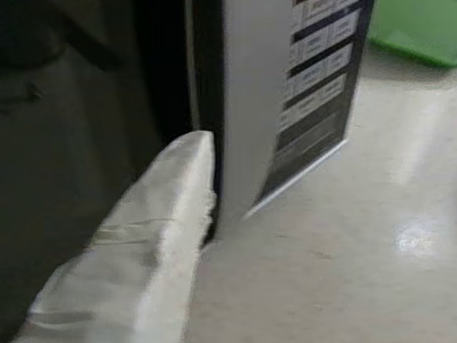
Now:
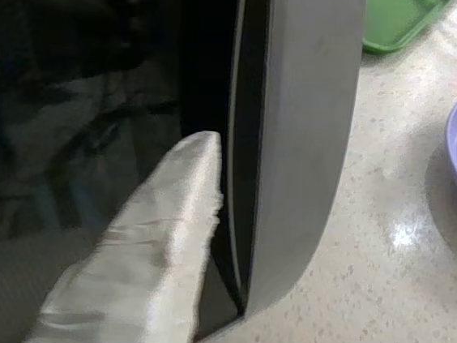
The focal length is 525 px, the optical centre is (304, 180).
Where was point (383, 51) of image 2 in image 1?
[450, 65]
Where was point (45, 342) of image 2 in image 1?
on the gripper
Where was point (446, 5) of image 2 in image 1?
out of view
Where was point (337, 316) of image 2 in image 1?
out of view
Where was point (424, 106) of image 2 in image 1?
out of view
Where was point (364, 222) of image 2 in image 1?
out of view
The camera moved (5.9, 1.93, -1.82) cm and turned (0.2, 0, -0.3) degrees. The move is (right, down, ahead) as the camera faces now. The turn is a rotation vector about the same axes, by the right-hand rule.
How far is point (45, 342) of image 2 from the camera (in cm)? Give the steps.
Match in image 1: it moves with the camera, so can't triangulate
Depth by eye ≈ 7.4 cm
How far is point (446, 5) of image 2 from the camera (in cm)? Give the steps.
Match in image 1: out of view, so can't triangulate
Depth by eye ≈ 55.8 cm
